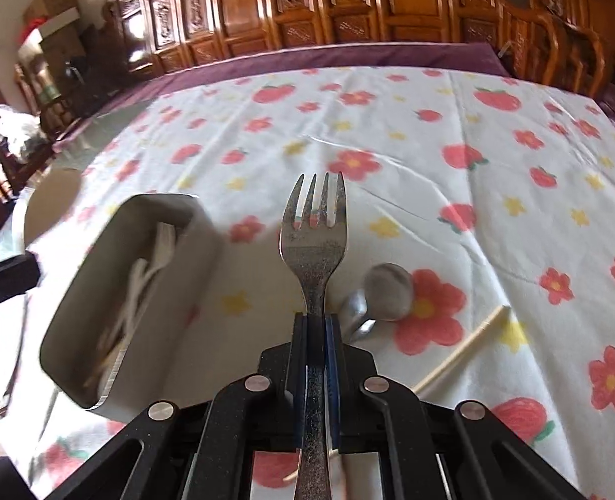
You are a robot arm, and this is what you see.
Let me know the depth of the metal fork @ [315, 235]. No need to be exact.
Answer: 13 cm
I'd like the distance from the camera to the metal spoon @ [384, 286]. No need to be exact.
Answer: 22 cm
Say the depth of the tray @ [86, 326]. No need to be exact.
Answer: 25 cm
Which of these is closer to the viewer: the surface at [87, 193] or the surface at [357, 199]?
Answer: the surface at [357, 199]
Which one is deeper in the image, the surface at [333, 48] or the surface at [183, 30]?
Answer: the surface at [183, 30]
Does the surface at [354, 7] sit beyond the 200 cm mark from the camera?
Answer: no
